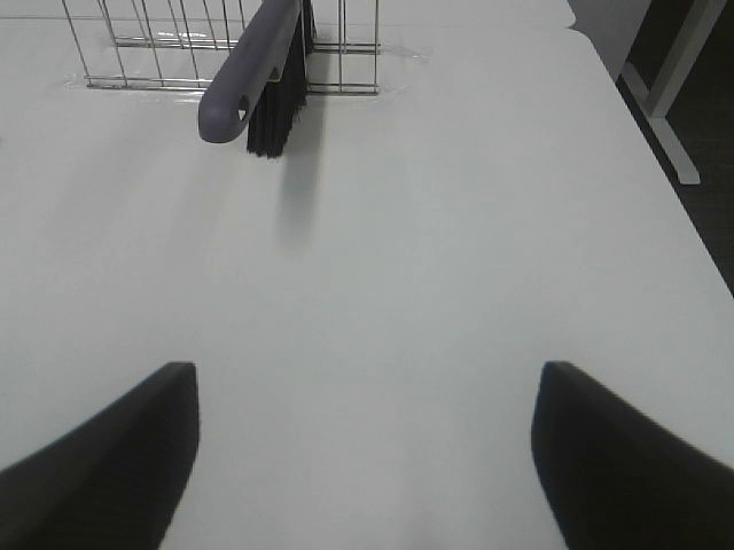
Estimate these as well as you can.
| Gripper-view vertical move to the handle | up |
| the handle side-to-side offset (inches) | 2.8 to the left |
